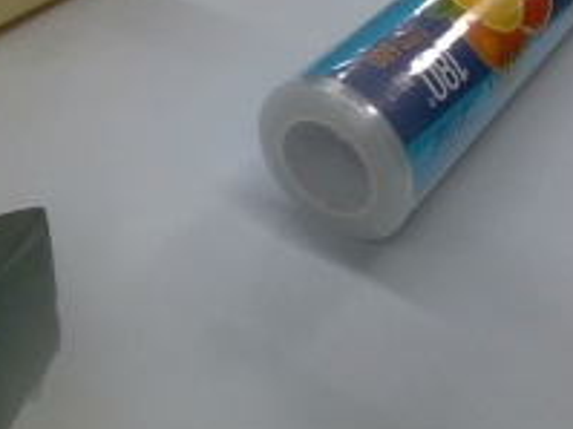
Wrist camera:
Say the depth of the point at column 197, row 64. I need it in m. 0.286
Depth of the point at column 453, row 56 from the viewer? I need it in m. 0.202
Say how far the point at column 453, row 56 is from the point at column 444, row 182. I need it in m. 0.054
Depth of the point at column 444, row 182 from the viewer? I need it in m. 0.237
what is distance between the point at column 300, row 297 and the point at column 197, row 64
I need it in m. 0.135
depth check: the point at column 300, row 297 vs the point at column 35, row 335, which is farther point at column 300, row 297
Which is nearer to the camera, would you say: the point at column 240, row 300 or the point at column 4, row 367? point at column 4, row 367
Please estimate how far the point at column 4, row 367 lies from the point at column 35, row 335. I need it in m. 0.008
